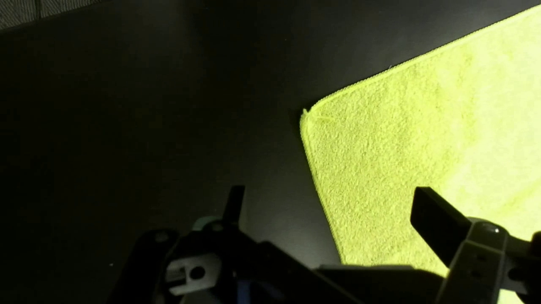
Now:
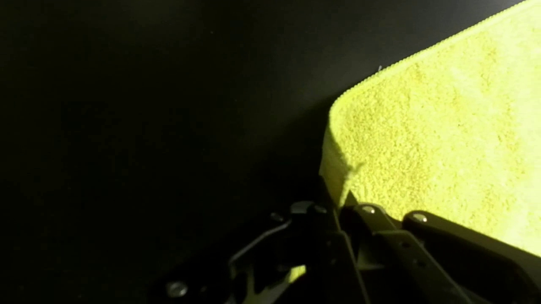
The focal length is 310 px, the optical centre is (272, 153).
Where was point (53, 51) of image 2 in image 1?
[193, 50]
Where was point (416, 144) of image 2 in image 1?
[405, 117]
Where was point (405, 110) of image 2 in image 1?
[402, 96]
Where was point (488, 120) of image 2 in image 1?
[456, 105]
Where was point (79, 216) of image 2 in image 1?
[206, 146]
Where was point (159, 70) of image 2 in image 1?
[253, 63]
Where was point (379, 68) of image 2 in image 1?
[390, 67]
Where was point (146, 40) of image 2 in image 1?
[246, 44]
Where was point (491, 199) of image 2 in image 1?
[448, 154]
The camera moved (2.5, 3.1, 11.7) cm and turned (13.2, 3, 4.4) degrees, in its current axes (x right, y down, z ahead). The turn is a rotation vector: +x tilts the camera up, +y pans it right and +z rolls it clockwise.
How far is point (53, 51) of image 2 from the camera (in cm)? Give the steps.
In image 1: (193, 50)
Lens distortion: small
Corrected for the turn = (193, 50) rotated by (-13.2, -3, -4.4) degrees = (175, 131)
Shift in x = 175 - 53 = 122 px
Pixels from centre = 175 - 272 = -97 px
Depth = (focal length × move right - pixels from centre × move ahead) / shift = (310 × 2.5 - (-97) × 11.7) / 122 = (775 - (-1134.9)) / 122 = 1909.9 / 122 = 15.7 cm
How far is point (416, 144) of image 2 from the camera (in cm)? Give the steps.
In image 1: (405, 117)
Lens distortion: small
Corrected for the turn = (405, 117) rotated by (-13.2, -3, -4.4) degrees = (385, 179)
Shift in y = 179 - 144 = 35 px
Pixels from centre = 179 - 153 = 26 px
Depth = (focal length × move down - pixels from centre × move ahead) / shift = (310 × 3.1 - 26 × 11.7) / 35 = (961 - 304.2) / 35 = 656.8 / 35 = 18.8 cm
